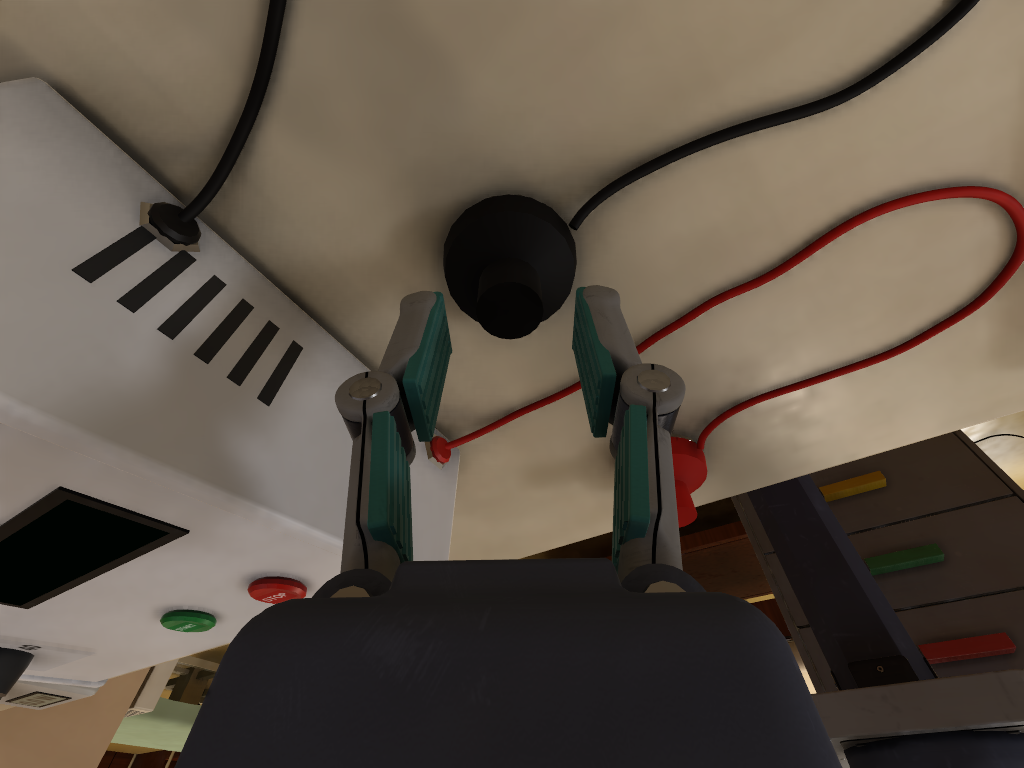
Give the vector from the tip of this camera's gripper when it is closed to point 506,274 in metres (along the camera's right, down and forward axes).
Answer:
(-0.001, -0.025, 0.012)

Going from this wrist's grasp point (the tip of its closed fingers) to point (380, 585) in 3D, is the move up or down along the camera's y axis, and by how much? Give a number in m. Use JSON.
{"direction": "down", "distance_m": 0.045}

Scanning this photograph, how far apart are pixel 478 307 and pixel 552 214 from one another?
4.7cm

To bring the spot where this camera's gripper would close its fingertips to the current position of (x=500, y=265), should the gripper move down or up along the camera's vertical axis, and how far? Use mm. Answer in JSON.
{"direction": "up", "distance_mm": 30}

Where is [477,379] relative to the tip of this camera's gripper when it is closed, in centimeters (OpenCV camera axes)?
(-1.8, 1.0, 9.4)

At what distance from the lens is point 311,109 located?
0.479 feet

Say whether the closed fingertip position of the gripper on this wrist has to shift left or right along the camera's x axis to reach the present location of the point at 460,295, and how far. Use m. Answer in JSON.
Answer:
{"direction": "left", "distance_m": 0.021}

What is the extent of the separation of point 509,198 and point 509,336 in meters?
0.051

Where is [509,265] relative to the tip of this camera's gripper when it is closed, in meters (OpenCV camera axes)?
(0.000, -0.030, 0.016)

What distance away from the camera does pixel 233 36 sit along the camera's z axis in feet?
0.436

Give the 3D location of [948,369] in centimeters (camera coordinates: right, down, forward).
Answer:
(23.0, -0.8, 22.6)

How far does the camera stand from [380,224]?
173mm

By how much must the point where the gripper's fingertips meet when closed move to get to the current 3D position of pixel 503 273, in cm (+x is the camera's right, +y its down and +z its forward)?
(-0.3, -2.6, 1.3)

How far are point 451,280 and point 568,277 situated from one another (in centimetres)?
4.7

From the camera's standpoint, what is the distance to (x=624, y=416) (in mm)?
100

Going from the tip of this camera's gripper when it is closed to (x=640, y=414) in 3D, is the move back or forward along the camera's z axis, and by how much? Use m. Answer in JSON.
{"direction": "back", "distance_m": 0.041}

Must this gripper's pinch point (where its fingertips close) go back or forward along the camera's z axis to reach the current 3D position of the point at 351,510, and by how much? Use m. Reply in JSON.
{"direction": "back", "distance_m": 0.048}

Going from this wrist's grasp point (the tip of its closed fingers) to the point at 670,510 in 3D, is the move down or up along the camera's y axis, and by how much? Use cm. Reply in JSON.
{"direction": "down", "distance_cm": 3.8}

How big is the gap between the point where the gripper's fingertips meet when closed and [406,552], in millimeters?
71

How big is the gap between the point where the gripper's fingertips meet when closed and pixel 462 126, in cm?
8.1
